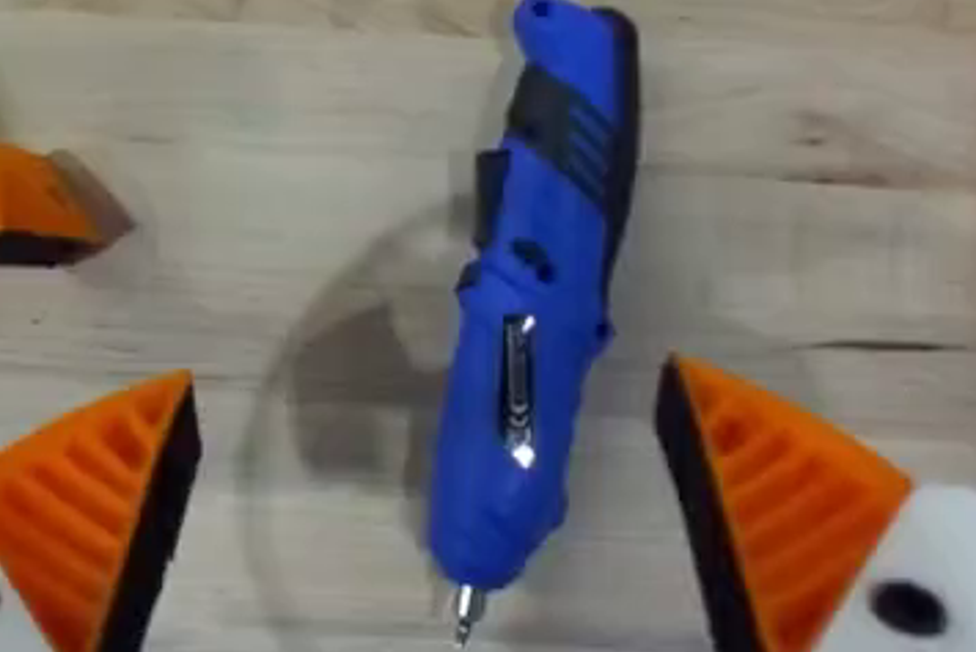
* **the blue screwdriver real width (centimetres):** 5
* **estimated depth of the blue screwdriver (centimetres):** 34
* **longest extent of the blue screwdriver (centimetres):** 20
